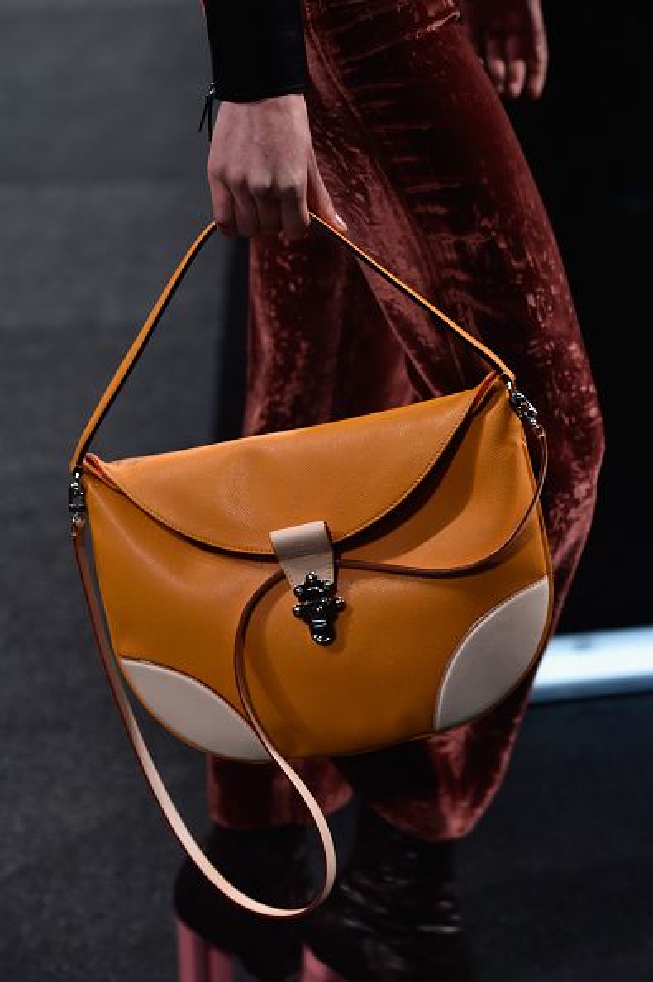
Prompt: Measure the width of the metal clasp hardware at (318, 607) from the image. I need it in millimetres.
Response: Around 38 millimetres across.

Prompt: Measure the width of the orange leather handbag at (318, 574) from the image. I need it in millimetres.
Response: Around 352 millimetres across.

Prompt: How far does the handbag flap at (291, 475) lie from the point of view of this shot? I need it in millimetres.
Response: About 1834 millimetres from the camera.

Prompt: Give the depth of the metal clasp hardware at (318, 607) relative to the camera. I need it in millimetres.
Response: I'd estimate 1826 millimetres.

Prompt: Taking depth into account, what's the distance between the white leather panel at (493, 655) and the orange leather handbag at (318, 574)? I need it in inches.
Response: approx 6.0 inches

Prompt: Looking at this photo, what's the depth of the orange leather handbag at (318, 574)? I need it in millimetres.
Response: I'd estimate 1828 millimetres.

